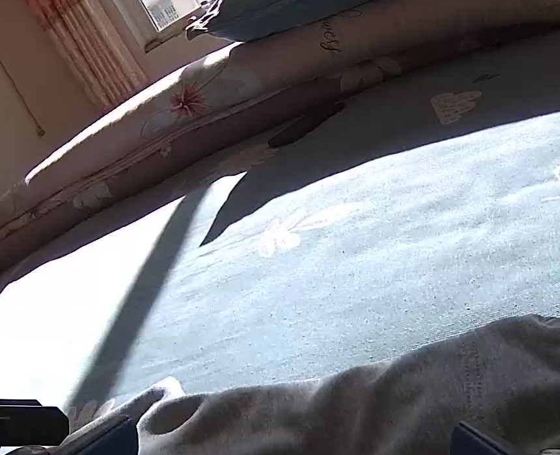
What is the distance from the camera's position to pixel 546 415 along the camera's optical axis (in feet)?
0.47

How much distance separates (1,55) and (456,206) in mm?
2870

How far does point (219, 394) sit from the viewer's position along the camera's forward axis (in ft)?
0.89

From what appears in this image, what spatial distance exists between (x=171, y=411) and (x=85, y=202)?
991 mm

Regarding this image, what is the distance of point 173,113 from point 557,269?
886mm

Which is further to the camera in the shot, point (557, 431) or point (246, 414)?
point (246, 414)

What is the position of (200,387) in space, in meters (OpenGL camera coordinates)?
(-0.057, -0.113, -0.331)

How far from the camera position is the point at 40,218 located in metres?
1.23

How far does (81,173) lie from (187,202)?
0.54 m

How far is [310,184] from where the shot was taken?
573 mm

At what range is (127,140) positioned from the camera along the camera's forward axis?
1.08 metres

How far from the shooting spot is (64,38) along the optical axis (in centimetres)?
246.1

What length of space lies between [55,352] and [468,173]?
0.50 meters

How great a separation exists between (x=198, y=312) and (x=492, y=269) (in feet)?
0.86

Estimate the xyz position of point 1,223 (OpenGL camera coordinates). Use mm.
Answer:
(-848, 41, -1318)

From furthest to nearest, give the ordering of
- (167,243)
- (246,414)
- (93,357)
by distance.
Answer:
(167,243) → (93,357) → (246,414)

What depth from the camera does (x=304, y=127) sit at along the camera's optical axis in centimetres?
83.8

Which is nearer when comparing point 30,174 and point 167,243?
point 167,243

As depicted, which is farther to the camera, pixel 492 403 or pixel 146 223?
pixel 146 223

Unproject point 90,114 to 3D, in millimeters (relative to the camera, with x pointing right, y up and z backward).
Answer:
(-1121, 703, -2711)

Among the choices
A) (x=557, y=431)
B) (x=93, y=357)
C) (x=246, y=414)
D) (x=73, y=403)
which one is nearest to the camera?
(x=557, y=431)

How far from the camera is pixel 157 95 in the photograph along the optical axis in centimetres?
102.1

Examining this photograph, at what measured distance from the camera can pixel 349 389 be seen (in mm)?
226
